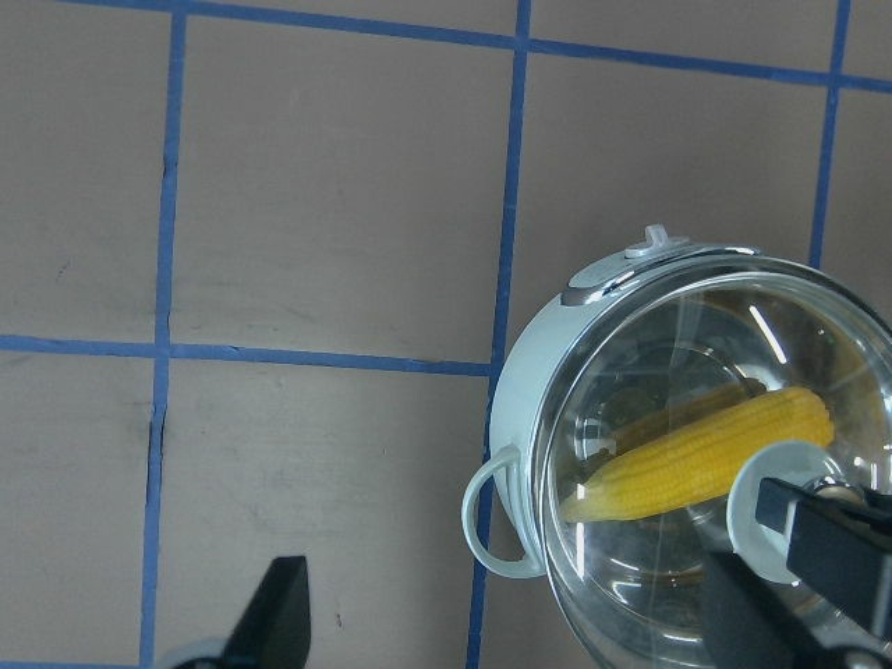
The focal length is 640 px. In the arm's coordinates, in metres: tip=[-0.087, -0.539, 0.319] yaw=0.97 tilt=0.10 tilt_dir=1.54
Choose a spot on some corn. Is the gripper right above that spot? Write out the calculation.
Corn: pixel (689, 466)
Where the gripper would land: (430, 393)
Error right in the image ≈ 0.154 m
Error up in the image ≈ -0.036 m
Image right, in the arm's axes = (cos(yaw), sin(yaw)) = (cos(0.97), sin(0.97)) = (0.565, 0.825)
Image up, in the arm's axes = (-sin(yaw), cos(yaw)) = (-0.825, 0.565)
Move = error right * image right + error up * image up = 0.154 * (0.565, 0.825) + (-0.036) * (-0.825, 0.565) = (0.117, 0.107) m
New position = tip + move = (-0.087, -0.539) + (0.117, 0.107) = (0.030, -0.432) m
Length of the move = sqrt(0.117^2 + 0.107^2) = 0.159 m
Lined up (within 0.02 m)? 0.159 >= 0.02, so no
